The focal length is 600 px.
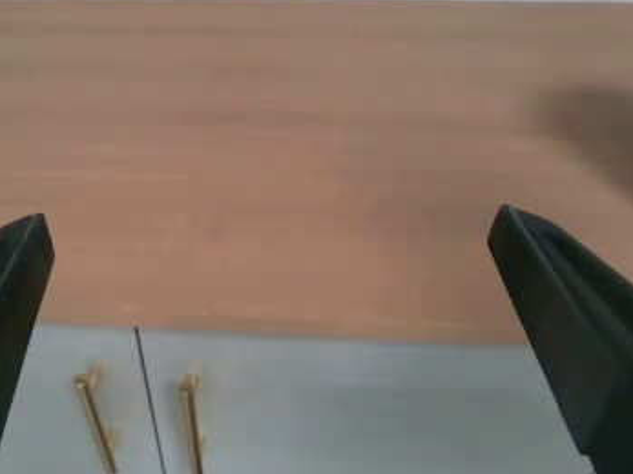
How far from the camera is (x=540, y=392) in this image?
0.488 m

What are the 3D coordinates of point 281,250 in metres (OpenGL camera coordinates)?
(-0.027, -0.010, -0.445)

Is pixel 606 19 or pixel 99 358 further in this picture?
pixel 606 19

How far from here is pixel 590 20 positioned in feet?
2.843

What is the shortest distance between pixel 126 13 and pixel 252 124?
339 mm

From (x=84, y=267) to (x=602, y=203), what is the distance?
421 millimetres

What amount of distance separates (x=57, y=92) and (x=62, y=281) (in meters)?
0.295

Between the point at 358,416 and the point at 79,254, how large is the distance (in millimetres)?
265

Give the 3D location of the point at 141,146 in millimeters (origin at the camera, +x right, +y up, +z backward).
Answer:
(-162, 84, -538)

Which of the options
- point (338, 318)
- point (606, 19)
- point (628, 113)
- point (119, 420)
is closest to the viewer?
point (338, 318)

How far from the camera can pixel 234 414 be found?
502 millimetres

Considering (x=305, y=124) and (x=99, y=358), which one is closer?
(x=99, y=358)

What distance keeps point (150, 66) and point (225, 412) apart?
0.399 metres

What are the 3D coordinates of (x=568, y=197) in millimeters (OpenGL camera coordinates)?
(208, 32, -533)

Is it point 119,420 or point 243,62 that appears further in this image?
point 243,62

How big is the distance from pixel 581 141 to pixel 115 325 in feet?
1.537

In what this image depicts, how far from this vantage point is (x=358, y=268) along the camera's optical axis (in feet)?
1.442

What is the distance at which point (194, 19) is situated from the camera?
0.785 metres

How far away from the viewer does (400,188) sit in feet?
1.709

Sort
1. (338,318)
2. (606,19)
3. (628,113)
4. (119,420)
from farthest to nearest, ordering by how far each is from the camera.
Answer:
(606,19)
(628,113)
(119,420)
(338,318)

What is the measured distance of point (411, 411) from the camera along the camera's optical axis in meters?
0.502

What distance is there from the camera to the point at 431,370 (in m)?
0.453

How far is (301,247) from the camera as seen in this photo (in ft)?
1.479
